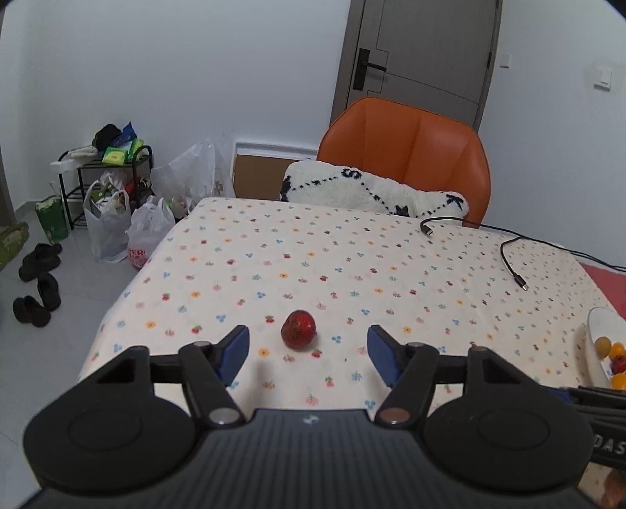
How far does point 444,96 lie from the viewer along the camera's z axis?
51.32 inches

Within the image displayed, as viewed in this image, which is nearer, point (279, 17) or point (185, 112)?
point (279, 17)

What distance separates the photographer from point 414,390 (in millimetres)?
71

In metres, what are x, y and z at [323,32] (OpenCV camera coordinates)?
(0.066, -1.143, 1.123)

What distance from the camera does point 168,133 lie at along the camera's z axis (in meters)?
1.375

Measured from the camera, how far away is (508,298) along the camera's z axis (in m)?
0.283

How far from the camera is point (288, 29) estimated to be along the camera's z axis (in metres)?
1.106

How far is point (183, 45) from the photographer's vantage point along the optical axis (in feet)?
3.604

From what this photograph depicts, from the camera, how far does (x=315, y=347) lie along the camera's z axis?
7.98 inches

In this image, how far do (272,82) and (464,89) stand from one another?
3.504ft

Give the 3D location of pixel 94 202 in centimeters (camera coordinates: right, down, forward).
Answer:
(-110.2, -30.3, 116.9)

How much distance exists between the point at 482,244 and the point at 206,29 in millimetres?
1557

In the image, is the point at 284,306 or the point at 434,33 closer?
the point at 284,306

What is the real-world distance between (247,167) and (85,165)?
3.208 ft

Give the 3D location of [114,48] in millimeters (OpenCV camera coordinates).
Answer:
(-1103, -1202, 1018)

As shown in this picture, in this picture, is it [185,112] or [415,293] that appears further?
[185,112]

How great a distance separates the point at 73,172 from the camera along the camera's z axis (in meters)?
1.331

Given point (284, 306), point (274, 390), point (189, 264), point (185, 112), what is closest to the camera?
point (274, 390)

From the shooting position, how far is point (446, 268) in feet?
1.034

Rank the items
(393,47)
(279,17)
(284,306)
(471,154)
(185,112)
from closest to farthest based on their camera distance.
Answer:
(284,306)
(471,154)
(279,17)
(393,47)
(185,112)

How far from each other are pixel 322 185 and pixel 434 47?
4.089 ft

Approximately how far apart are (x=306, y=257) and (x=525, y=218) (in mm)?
1265

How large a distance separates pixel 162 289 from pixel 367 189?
558 millimetres
